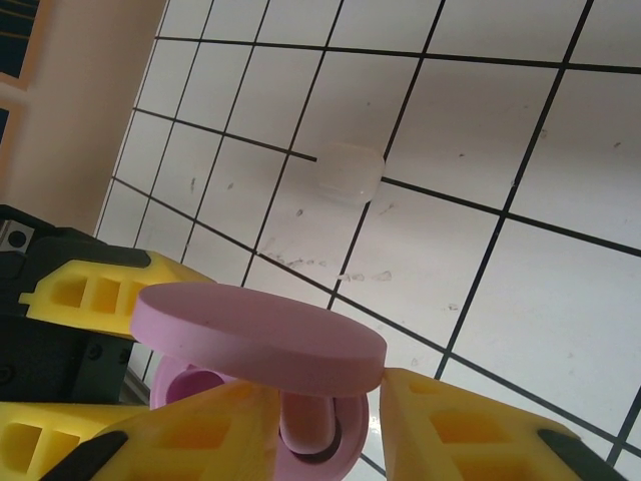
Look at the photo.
claw tip to the earbud at (308, 426) distance (millimeters) = 10
the lid at (260, 336) side-to-side offset (millimeters; positive means right) = -13
